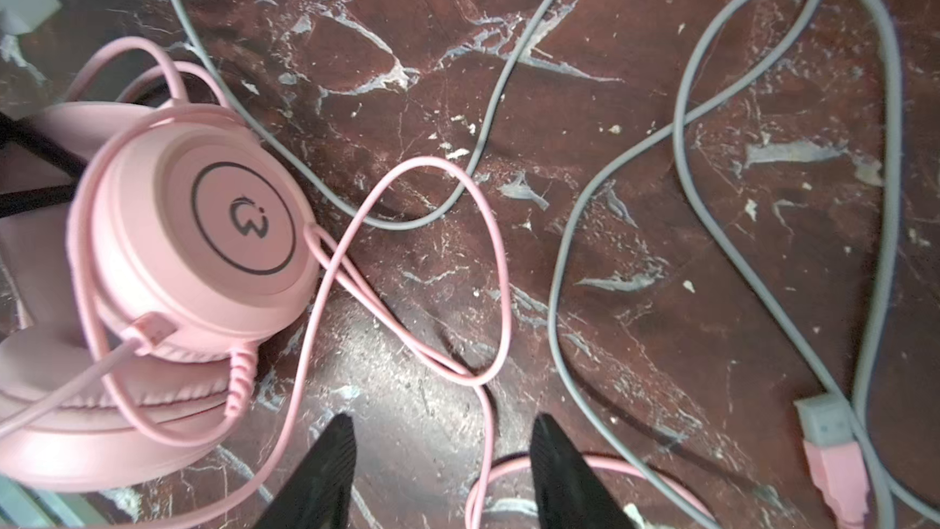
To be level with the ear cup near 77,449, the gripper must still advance 3.5 cm.
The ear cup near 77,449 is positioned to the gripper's left.
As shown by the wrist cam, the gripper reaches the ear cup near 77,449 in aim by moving down.
